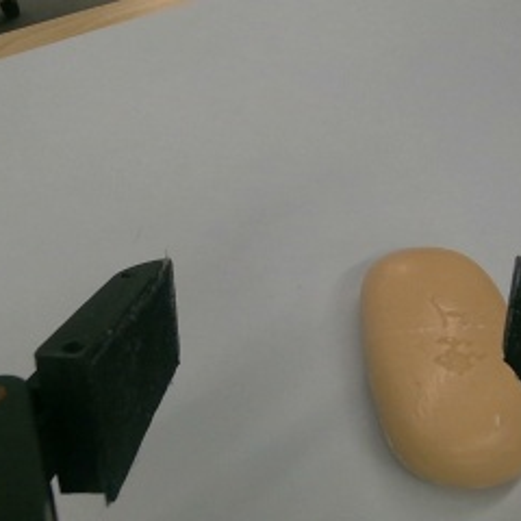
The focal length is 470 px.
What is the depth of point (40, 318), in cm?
19.6
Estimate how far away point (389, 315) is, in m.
0.17
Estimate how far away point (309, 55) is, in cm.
31.3
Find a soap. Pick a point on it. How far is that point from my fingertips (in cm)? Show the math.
Where the fingertips would meet: at (333, 292), depth ~ 11.4 cm
Soap: at (456, 409), depth ~ 15.0 cm
Forward = object depth - fingertip depth = 15.0 - 11.4 = 3.6 cm
Right of the fingertips ~ 4.3 cm
Down from the fingertips ~ 4.0 cm
Straight-line distance = sqrt(forward**2 + right**2 + down**2) = sqrt(3.6**2 + 4.3**2 + 4.0**2) = 6.9 cm
